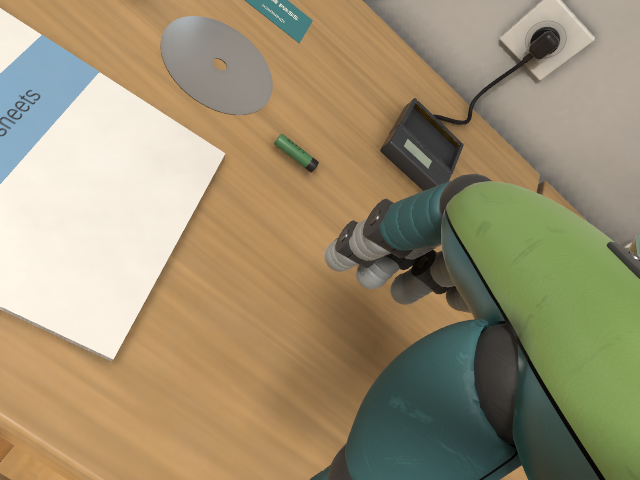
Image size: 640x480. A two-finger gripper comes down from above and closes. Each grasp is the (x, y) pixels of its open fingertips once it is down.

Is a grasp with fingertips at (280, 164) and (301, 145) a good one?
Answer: Yes

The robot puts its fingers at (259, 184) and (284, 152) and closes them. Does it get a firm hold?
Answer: No

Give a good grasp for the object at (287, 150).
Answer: [[285, 176], [302, 136]]

